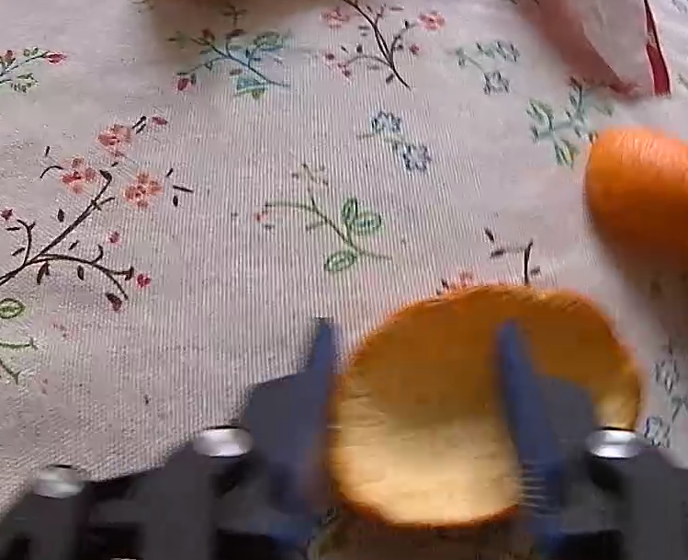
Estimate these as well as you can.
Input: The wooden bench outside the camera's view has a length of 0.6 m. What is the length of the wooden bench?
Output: 0.6 m
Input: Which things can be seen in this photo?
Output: A hollow piece of orange peel, another orange object, a two-fingered gripper and a floral cloth are in view.
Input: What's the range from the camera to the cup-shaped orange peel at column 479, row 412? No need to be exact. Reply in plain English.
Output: I'd say 113 mm.
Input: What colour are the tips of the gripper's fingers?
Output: Dark blue
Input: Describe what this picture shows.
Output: A gripper reaches over a cup-shaped piece of peel lying on a pale cloth printed with flowers and leaves.
